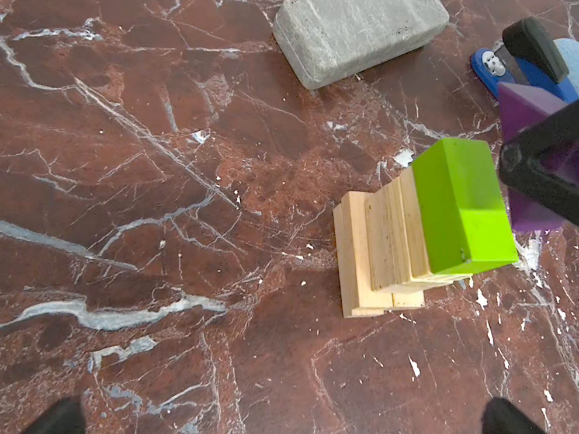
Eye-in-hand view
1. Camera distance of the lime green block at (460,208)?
19.0 cm
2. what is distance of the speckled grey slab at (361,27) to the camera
32.4 cm
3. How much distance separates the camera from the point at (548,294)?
34.1 cm
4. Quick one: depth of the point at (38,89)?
26.1 cm
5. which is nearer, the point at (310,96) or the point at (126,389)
the point at (126,389)
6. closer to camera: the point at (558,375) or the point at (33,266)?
the point at (33,266)
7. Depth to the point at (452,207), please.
19.3 cm
